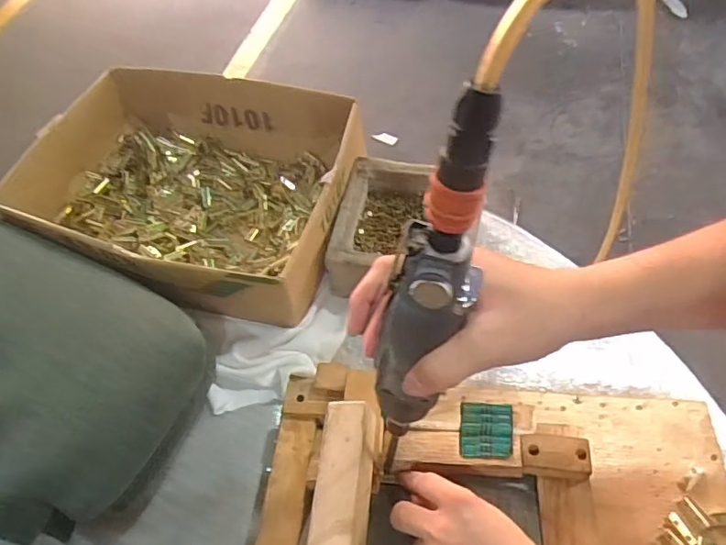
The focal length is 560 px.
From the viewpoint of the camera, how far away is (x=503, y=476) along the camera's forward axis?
49.6cm

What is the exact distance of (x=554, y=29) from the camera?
2.337 meters

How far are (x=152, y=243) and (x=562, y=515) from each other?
0.547m

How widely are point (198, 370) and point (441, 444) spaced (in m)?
0.235

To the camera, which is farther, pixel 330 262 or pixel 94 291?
pixel 330 262

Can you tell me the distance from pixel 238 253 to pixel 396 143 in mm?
1431

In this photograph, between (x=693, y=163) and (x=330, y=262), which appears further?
(x=693, y=163)

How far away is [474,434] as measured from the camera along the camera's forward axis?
51.8 cm

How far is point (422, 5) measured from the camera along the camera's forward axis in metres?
2.512

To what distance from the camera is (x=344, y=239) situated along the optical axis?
0.648 m

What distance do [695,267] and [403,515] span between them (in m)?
0.279

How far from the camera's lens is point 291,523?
0.490 metres

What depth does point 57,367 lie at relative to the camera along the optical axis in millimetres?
524

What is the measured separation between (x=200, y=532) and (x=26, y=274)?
0.325m

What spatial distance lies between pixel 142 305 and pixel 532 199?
146.5 cm

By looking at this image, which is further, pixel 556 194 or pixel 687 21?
pixel 687 21

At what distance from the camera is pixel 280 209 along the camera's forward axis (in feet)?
2.454

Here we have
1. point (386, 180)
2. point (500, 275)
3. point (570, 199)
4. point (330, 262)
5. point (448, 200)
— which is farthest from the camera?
point (570, 199)

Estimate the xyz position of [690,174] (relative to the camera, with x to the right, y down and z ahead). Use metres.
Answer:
(1.068, -0.318, 1.838)

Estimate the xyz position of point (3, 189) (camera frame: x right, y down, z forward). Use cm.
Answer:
(-46.0, -10.6, 72.1)

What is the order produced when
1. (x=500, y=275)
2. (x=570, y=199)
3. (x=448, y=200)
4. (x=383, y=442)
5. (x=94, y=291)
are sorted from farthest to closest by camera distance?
(x=570, y=199)
(x=94, y=291)
(x=383, y=442)
(x=500, y=275)
(x=448, y=200)

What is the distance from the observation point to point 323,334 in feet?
2.083

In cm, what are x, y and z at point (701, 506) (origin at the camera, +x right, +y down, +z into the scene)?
(30.6, 21.1, 51.0)
